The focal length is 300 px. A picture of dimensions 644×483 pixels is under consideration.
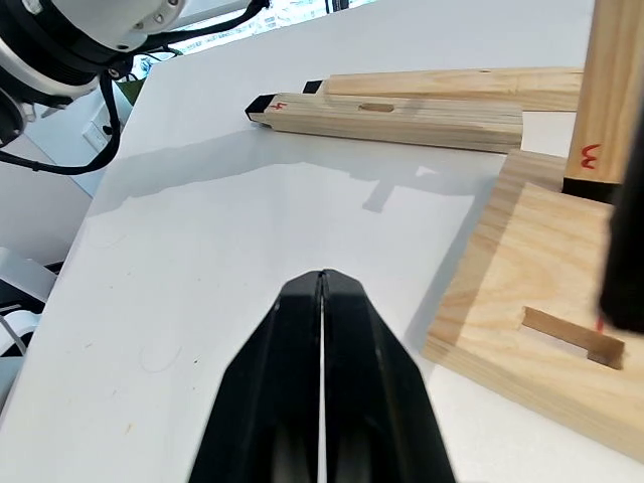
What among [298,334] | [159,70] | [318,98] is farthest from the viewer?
[159,70]

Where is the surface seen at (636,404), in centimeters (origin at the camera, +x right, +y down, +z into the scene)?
(11.6, 5.3, 10.9)

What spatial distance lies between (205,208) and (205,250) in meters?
0.048

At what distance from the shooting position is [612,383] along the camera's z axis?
11.5 cm

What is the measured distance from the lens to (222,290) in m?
0.213

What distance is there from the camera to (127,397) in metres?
0.182

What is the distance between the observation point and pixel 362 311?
0.072 meters

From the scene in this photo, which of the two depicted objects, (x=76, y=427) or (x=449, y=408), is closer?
(x=449, y=408)

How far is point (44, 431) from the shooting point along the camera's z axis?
182mm

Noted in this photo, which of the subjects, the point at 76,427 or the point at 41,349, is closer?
the point at 76,427

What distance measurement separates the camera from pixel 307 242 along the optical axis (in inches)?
8.73

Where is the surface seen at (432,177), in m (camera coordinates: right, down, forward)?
(0.084, -0.061, 0.230)

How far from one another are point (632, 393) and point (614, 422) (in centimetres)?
1.3

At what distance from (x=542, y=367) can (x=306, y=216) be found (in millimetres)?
170

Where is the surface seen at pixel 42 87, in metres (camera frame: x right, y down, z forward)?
(-0.168, -0.104, 0.181)

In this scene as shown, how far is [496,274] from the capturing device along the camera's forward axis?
0.148 meters

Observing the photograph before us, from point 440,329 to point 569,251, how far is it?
7.3cm

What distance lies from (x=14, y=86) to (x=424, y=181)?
272 mm

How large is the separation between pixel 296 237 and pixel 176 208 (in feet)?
0.413

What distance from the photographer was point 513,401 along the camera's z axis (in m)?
0.140

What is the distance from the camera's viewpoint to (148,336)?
8.02 inches

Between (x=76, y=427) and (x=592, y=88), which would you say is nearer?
(x=592, y=88)

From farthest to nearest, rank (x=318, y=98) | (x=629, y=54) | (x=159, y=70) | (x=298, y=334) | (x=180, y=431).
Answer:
(x=159, y=70) > (x=318, y=98) > (x=180, y=431) > (x=629, y=54) > (x=298, y=334)
